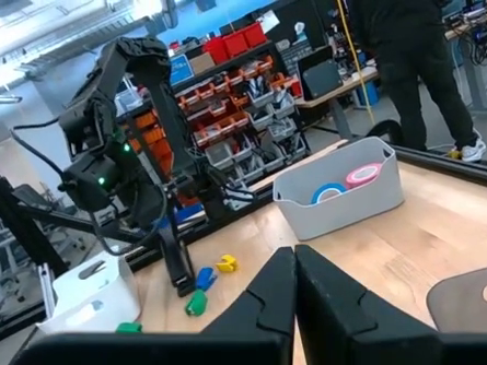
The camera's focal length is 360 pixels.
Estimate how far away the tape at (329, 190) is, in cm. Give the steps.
True size ≈ 5.2 cm
Edge pixels: (312, 197), (342, 185)
Size in the image = √((342 − 312)² + (197 − 185)²) = 32 px
Depth = focal length × true size / size in the image = 360 × 5.2 / 32 = 58.5 cm
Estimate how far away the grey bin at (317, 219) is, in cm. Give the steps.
True size ≈ 18.1 cm
Edge pixels: (281, 211), (397, 166)
Size in the image = √((397 − 281)² + (211 − 166)²) = 124 px
Depth = focal length × true size / size in the image = 360 × 18.1 / 124 = 52.5 cm
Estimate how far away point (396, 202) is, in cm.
53.1
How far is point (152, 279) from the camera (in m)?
0.694
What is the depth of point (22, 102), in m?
4.650
